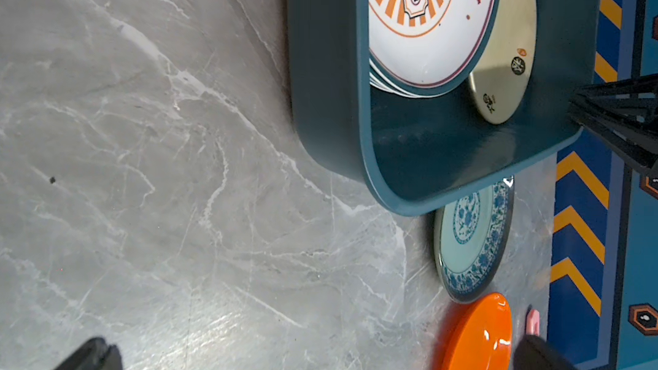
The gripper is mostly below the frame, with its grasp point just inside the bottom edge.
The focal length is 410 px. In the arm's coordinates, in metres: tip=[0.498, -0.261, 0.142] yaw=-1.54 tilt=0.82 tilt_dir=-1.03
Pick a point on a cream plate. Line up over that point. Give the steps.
Cream plate: pixel (499, 80)
Going straight down, the gripper lands at: (120, 227)
Error right in the image ~ 0.354 m
Error up in the image ~ 0.060 m
Image right, in the arm's axes = (cos(yaw), sin(yaw)) = (cos(-1.54), sin(-1.54)) = (0.031, -1.000)
Image up, in the arm's axes = (-sin(yaw), cos(yaw)) = (1.000, 0.031)
Move = error right * image right + error up * image up = 0.354 * (0.031, -1.000) + 0.060 * (1.000, 0.031) = (0.071, -0.352) m
New position = tip + move = (0.498, -0.261) + (0.071, -0.352) = (0.569, -0.613) m
Length of the move = sqrt(0.071**2 + (-0.352)**2) = 0.359 m
Already lined up (within 0.02 m)? 0.359 >= 0.02, so no
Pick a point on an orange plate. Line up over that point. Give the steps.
Orange plate: pixel (474, 366)
Going straight down, the gripper lands at: (120, 227)
Error right in the image ~ 0.358 m
Error up in the image ~ -0.231 m
Image right, in the arm's axes = (cos(yaw), sin(yaw)) = (cos(-1.54), sin(-1.54)) = (0.031, -1.000)
Image up, in the arm's axes = (-sin(yaw), cos(yaw)) = (1.000, 0.031)
Move = error right * image right + error up * image up = 0.358 * (0.031, -1.000) + (-0.231) * (1.000, 0.031) = (-0.220, -0.365) m
New position = tip + move = (0.498, -0.261) + (-0.220, -0.365) = (0.278, -0.626) m
Length of the move = sqrt((-0.220)**2 + (-0.365)**2) = 0.426 m
Already lined up (within 0.02 m)? 0.426 >= 0.02, so no
